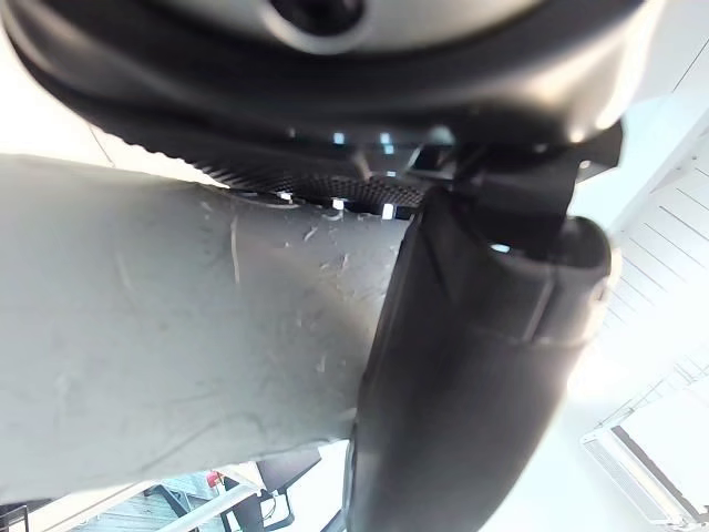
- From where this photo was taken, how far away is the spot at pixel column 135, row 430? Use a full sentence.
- The camera is separated from the spot at pixel column 135, row 430 by 64 millimeters.
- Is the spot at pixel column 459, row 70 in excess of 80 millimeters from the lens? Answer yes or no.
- no
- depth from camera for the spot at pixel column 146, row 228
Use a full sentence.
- The scene depth at the spot at pixel column 146, row 228 is 69 millimeters.
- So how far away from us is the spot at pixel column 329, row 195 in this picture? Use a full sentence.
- The spot at pixel column 329, row 195 sits 81 millimeters from the camera.
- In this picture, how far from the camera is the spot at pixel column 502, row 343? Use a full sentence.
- The camera is separated from the spot at pixel column 502, row 343 by 55 millimeters.
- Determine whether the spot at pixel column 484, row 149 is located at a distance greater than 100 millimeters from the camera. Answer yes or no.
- no
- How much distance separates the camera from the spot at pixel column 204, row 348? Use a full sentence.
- The camera is separated from the spot at pixel column 204, row 348 by 70 millimeters.
